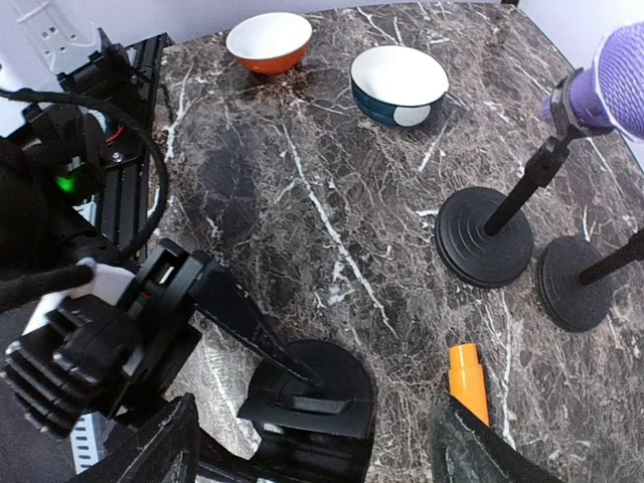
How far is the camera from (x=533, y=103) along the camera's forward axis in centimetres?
40.7

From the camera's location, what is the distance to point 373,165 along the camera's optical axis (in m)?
0.379

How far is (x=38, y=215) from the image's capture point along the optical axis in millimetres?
138

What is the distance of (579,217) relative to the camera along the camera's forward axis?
33.6 centimetres

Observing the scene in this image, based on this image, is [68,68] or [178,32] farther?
[178,32]

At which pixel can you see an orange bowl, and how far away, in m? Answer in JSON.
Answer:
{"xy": [268, 40], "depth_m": 0.438}

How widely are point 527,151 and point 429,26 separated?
280mm

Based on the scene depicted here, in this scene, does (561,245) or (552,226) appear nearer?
(561,245)

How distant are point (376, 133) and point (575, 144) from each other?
29.4 centimetres

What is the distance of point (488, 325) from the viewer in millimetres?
303

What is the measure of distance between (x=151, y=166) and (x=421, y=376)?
395 millimetres

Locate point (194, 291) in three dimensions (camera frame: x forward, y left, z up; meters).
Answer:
(0.144, 0.051, -0.021)

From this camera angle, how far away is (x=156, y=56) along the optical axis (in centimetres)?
50.1

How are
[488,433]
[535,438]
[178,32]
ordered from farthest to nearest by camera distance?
[178,32]
[535,438]
[488,433]

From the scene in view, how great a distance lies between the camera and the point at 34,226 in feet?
0.439

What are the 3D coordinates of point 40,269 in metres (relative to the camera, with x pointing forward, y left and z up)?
(0.144, 0.145, -0.014)

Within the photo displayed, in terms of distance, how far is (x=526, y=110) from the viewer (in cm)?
40.2

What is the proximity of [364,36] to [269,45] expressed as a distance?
15.5cm
